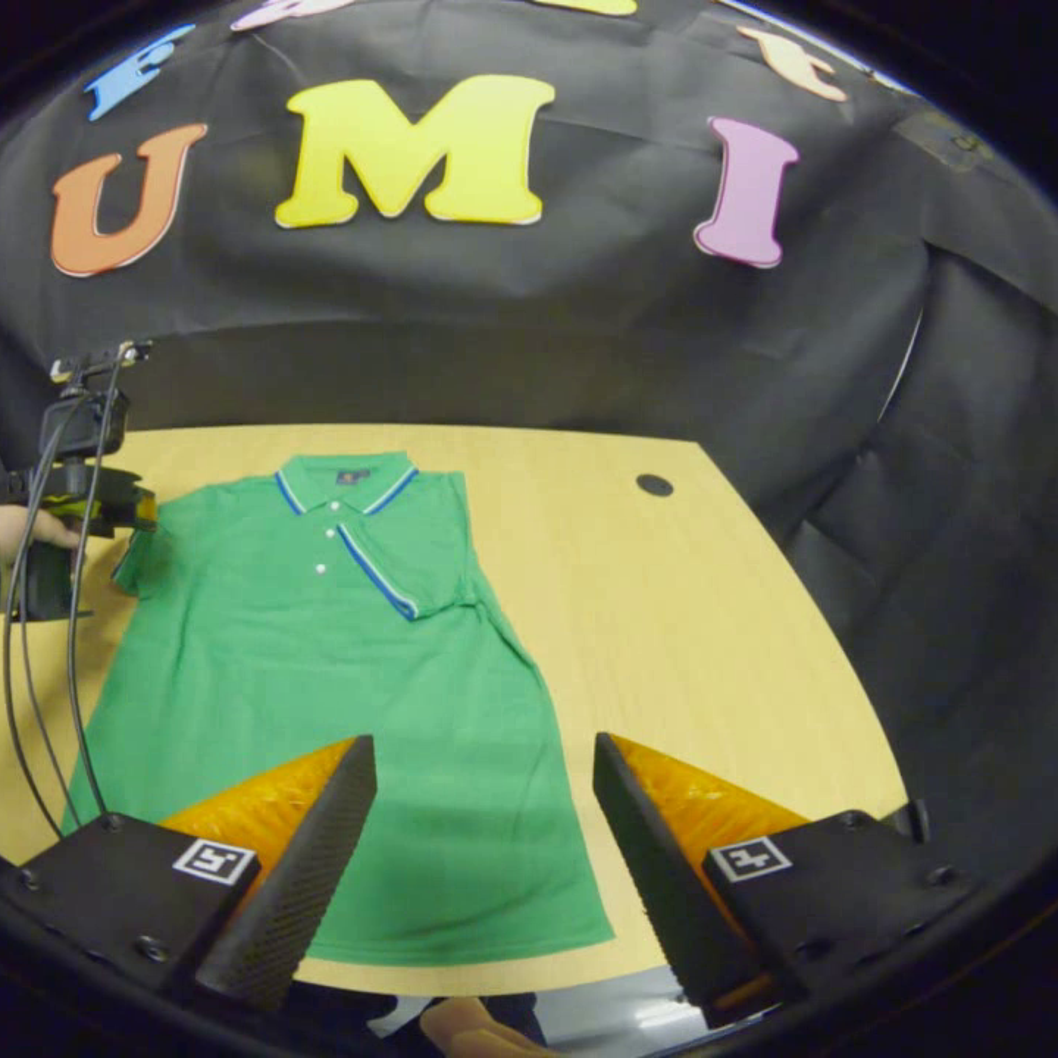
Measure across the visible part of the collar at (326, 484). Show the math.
Real size ~ 16.8 cm
Edges: (280, 487), (411, 481)
Apparent size = sqrt((411 - 280)**2 + (487 - 481)**2) = 131 px
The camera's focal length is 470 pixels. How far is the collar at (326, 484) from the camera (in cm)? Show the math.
Depth = focal length * real size / apparent size = 470 * 16.8 / 131 = 60.3 cm
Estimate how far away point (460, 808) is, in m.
0.28
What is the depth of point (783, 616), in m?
0.45
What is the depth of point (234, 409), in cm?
66.2
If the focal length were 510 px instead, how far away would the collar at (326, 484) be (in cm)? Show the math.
Depth = focal length * real size / apparent size = 510 * 16.8 / 131 = 65.4 cm
